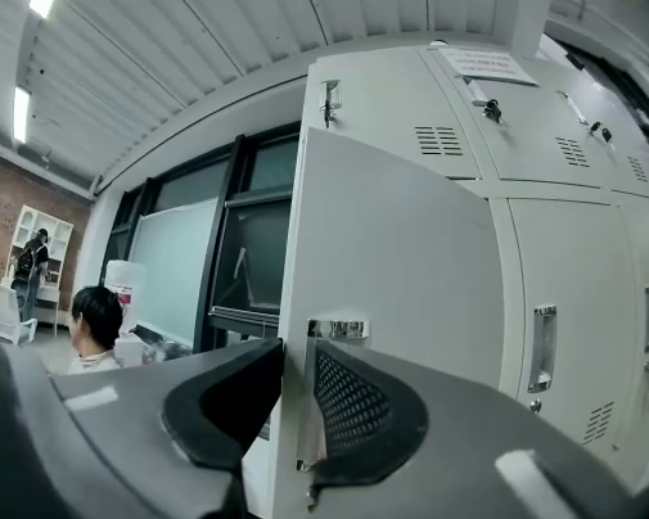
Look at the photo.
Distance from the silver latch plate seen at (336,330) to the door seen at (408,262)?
69 millimetres
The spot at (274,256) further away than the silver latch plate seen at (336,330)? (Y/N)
Y
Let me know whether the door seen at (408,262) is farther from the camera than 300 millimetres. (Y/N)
N
